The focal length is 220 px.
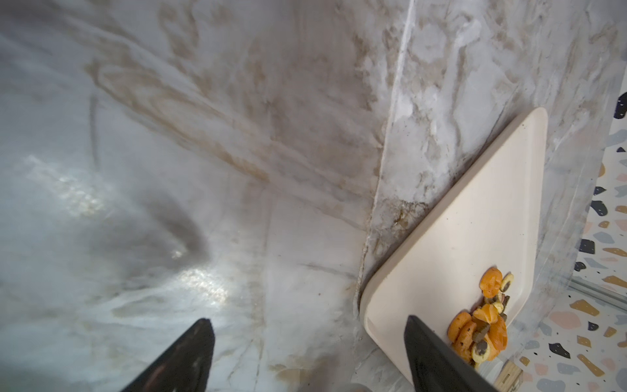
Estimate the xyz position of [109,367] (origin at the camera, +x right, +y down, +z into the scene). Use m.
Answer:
(-0.099, 0.075, 0.108)

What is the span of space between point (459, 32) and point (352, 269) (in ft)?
0.570

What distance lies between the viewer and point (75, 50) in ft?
0.239

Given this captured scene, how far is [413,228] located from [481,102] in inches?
4.50

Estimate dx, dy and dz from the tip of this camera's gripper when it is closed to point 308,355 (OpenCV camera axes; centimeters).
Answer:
(-0.1, 6.4, 8.2)

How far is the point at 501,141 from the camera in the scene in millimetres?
199

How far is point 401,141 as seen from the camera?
155mm

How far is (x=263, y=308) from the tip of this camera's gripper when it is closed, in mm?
57

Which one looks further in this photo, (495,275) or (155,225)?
(495,275)

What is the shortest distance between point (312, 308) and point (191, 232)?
10.1 cm

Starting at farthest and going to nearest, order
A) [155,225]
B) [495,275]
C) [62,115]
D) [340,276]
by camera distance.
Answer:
[495,275]
[340,276]
[155,225]
[62,115]

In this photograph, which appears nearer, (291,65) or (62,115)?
(62,115)

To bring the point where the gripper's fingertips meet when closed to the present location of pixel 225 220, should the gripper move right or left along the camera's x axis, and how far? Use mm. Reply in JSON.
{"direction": "left", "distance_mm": 44}

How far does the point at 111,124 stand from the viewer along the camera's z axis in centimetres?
8.2

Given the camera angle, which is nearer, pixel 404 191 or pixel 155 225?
pixel 155 225

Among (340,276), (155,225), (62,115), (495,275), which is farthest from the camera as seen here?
(495,275)

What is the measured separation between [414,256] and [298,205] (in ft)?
0.432

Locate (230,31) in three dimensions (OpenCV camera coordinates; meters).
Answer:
(-0.033, -0.067, 0.091)

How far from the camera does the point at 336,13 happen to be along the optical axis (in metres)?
0.108

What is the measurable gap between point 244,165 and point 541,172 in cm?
34.7

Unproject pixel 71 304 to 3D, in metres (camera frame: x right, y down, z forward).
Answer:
(-0.102, 0.040, 0.093)

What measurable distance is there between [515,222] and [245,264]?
0.358m

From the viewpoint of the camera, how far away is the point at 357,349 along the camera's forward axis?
0.685 feet

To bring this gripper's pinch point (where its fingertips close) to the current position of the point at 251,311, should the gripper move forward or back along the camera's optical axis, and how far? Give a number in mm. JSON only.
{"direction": "forward", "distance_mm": 43}

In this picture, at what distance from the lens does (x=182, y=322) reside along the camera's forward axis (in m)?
0.119

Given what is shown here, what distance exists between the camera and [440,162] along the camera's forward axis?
182 mm

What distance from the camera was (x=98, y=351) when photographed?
10.4cm
